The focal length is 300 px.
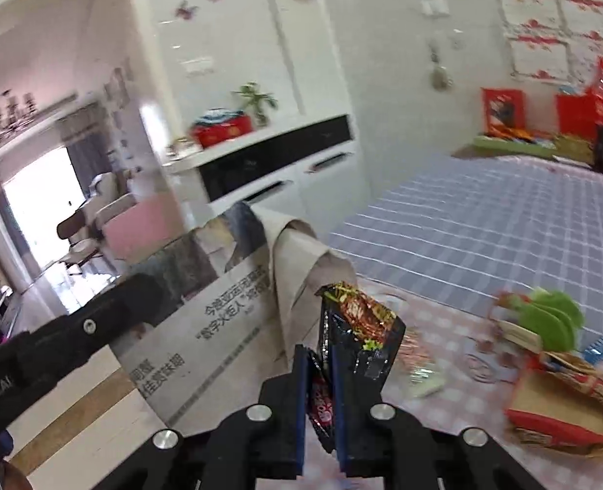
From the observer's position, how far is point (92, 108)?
4392mm

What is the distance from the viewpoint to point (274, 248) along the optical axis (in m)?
0.160

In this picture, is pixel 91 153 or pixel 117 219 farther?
pixel 91 153

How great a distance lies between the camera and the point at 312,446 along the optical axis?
0.652 ft

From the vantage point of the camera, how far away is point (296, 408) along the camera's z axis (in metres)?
0.074

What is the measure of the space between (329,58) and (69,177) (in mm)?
5432

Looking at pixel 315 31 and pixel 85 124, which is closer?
pixel 315 31

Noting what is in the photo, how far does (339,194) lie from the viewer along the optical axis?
1.535m

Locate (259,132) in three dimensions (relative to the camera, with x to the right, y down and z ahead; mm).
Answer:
(-171, -451, 1147)

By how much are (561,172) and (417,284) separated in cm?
61.0

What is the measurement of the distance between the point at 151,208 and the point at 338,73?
199.3 cm

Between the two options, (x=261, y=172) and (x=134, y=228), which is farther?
(x=134, y=228)

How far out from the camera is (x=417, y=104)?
3.978 ft

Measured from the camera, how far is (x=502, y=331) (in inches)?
8.97

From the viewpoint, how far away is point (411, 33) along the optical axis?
1030 millimetres

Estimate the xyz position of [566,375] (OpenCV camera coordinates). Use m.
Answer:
(0.182, 0.084, 0.132)

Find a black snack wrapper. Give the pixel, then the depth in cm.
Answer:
(357, 327), 14.1 cm

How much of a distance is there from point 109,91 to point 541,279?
5010 millimetres
